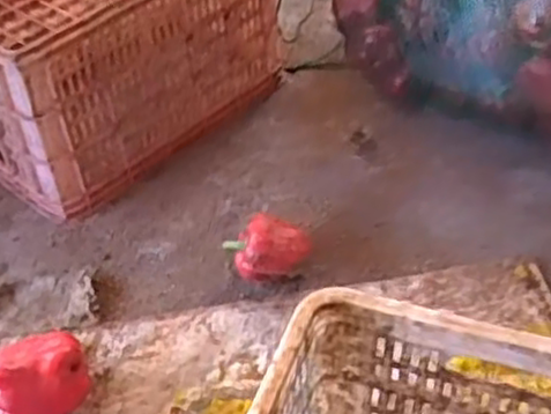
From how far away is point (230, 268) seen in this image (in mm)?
1174

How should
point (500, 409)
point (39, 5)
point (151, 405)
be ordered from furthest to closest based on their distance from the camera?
point (39, 5), point (151, 405), point (500, 409)

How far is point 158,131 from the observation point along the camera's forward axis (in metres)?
1.322

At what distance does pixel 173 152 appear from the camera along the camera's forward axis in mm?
1367

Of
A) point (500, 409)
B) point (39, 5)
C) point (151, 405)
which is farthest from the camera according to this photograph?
point (39, 5)

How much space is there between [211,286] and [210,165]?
0.254 meters

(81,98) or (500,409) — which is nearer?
(500,409)

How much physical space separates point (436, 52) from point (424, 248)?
33.9 cm

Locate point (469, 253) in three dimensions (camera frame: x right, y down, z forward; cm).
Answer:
(26.8, 6.6, 117.0)

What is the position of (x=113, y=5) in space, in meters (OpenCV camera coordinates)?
(-0.226, -0.280, 1.160)

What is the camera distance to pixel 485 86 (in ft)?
4.325

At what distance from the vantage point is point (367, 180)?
1289mm

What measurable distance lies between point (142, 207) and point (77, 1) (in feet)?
1.035

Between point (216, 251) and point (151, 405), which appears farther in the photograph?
point (216, 251)

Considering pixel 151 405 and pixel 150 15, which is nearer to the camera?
pixel 151 405

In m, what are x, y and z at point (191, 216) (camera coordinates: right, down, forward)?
(-0.128, 0.015, 1.250)

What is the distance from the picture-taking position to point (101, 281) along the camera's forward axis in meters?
1.150

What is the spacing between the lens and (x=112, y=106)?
1234 millimetres

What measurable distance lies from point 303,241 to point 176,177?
0.314 metres

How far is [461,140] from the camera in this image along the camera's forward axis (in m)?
1.364

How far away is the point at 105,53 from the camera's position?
1185 mm

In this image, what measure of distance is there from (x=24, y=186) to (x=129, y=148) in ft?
0.564

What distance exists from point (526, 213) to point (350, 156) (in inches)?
10.96
